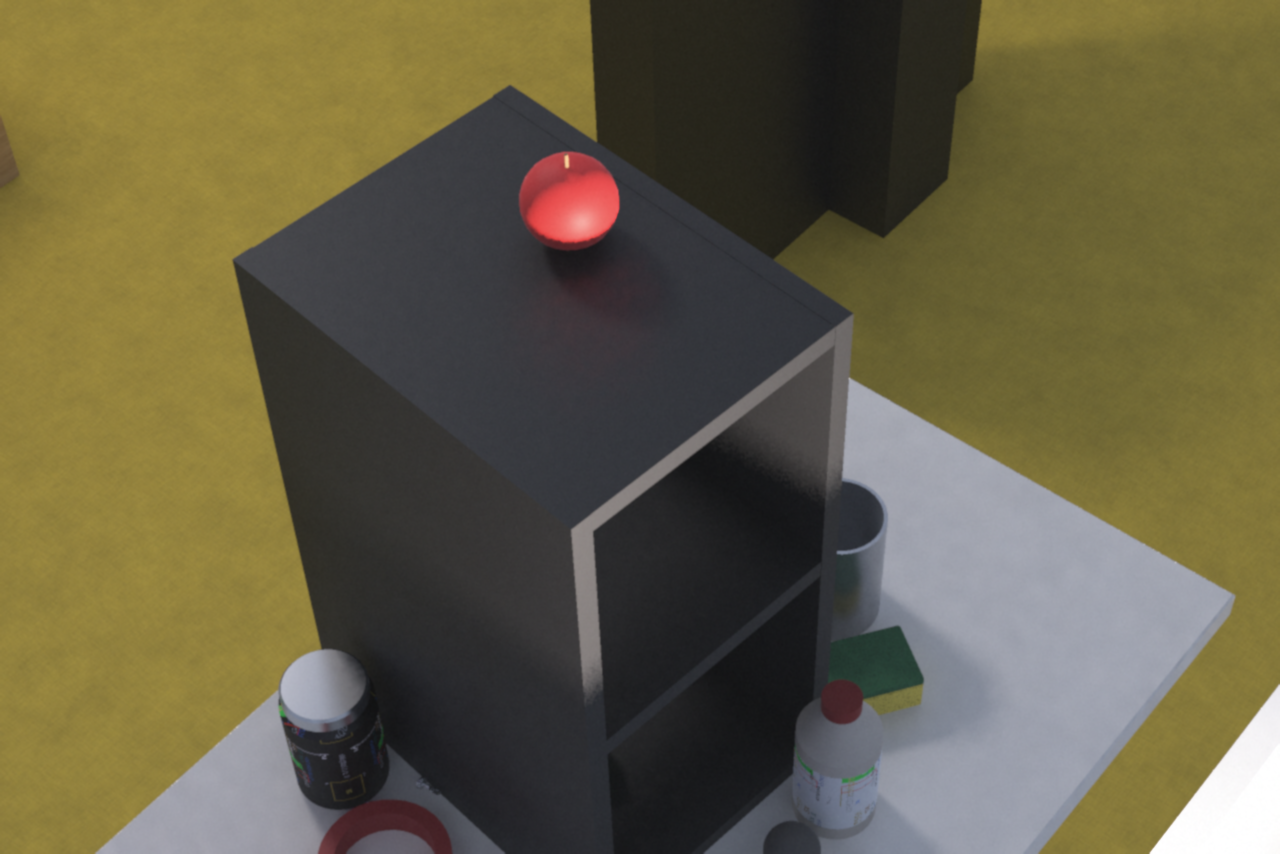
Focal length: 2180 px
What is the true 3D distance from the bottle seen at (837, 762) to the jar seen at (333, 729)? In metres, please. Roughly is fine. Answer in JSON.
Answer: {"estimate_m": 0.4}
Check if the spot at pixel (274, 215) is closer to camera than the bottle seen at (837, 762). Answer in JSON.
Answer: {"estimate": false}
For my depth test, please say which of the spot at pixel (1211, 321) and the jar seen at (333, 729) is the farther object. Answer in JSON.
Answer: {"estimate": "spot at pixel (1211, 321)"}
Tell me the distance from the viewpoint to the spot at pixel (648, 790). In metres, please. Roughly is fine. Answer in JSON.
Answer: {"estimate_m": 1.7}
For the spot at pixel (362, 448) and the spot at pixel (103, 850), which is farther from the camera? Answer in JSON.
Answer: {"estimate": "spot at pixel (103, 850)"}
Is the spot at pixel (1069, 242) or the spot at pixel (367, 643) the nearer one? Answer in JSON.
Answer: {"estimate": "spot at pixel (367, 643)"}
